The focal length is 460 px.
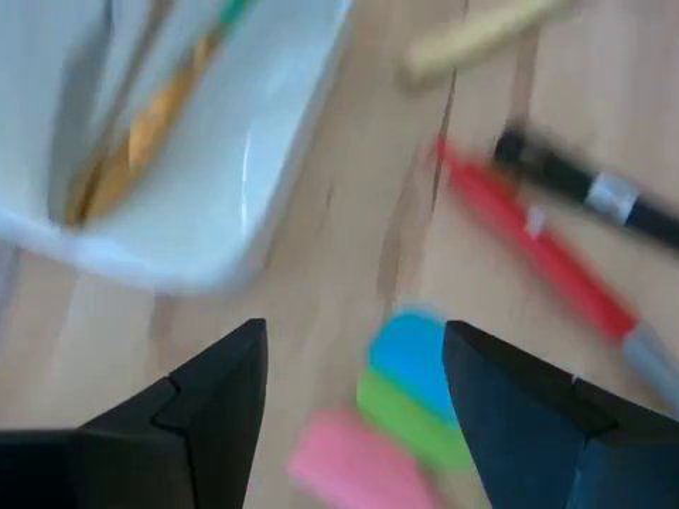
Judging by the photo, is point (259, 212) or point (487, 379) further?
point (259, 212)

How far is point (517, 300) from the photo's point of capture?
238 millimetres

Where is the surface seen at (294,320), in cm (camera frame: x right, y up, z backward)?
(-2.3, -3.3, -23.1)

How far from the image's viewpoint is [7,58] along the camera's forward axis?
188 mm

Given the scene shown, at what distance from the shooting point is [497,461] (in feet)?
0.271

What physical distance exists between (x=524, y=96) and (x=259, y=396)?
241 mm

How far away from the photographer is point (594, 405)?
6.7 cm

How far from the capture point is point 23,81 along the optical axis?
0.198m

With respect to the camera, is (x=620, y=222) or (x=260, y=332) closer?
(x=260, y=332)

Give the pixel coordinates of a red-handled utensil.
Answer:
(555,266)

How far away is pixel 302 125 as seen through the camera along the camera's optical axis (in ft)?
0.666

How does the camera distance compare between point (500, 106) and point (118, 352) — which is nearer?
point (118, 352)

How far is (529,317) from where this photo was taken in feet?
0.776

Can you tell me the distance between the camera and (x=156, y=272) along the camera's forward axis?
0.521 feet

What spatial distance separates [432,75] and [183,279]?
0.185 meters

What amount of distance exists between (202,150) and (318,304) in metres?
0.103

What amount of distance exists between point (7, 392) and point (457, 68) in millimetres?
296

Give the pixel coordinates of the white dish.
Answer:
(195, 184)

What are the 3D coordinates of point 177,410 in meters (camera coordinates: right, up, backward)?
(-0.023, -0.022, -0.063)
